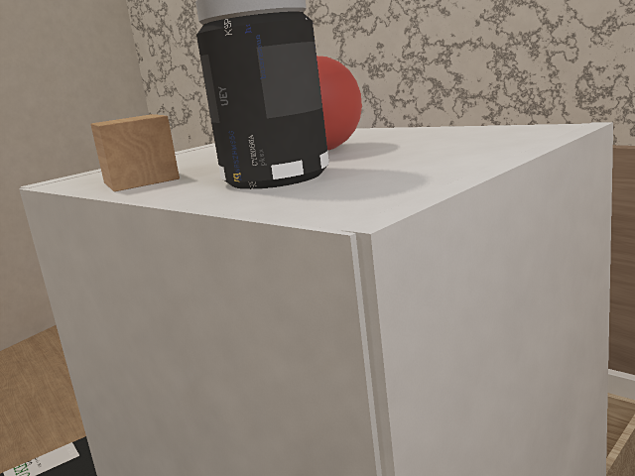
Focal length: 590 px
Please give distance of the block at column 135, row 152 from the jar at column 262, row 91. Approximately 0.124 m.
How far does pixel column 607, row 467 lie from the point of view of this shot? Approximately 0.618 m.
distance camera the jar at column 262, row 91 Approximately 0.332 m.
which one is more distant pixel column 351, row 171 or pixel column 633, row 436 Pixel column 633, row 436.
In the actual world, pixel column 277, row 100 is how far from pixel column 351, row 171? Approximately 0.069 m.
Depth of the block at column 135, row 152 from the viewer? Approximately 0.409 m.
